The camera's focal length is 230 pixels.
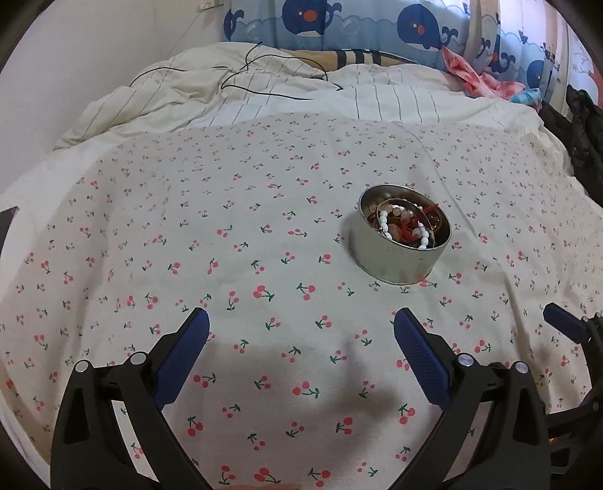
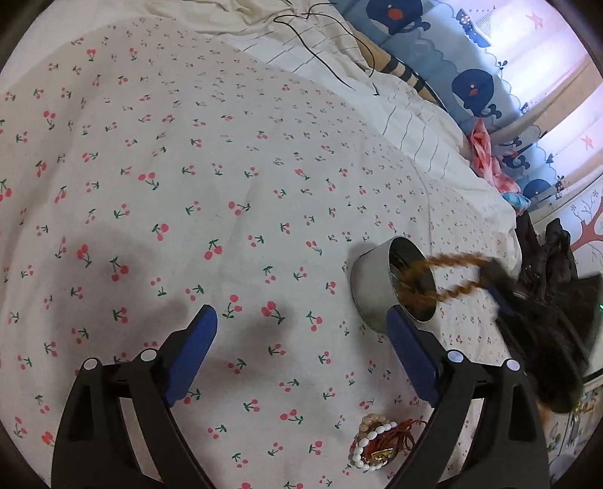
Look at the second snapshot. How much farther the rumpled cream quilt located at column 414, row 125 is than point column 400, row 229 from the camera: 0.163 m.
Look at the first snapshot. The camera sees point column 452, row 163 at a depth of 0.317 m.
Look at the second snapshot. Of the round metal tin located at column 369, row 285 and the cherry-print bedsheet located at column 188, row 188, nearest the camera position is the cherry-print bedsheet.
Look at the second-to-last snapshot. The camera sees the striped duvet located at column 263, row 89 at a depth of 0.561 m.
